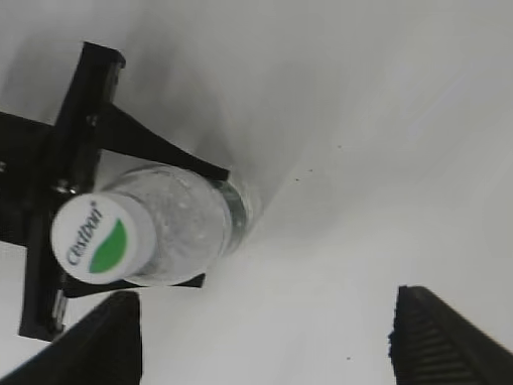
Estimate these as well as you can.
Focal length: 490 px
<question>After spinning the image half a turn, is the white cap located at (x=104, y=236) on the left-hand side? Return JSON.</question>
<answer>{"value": "no"}</answer>
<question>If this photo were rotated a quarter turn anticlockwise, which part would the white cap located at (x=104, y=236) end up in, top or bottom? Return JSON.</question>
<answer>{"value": "bottom"}</answer>
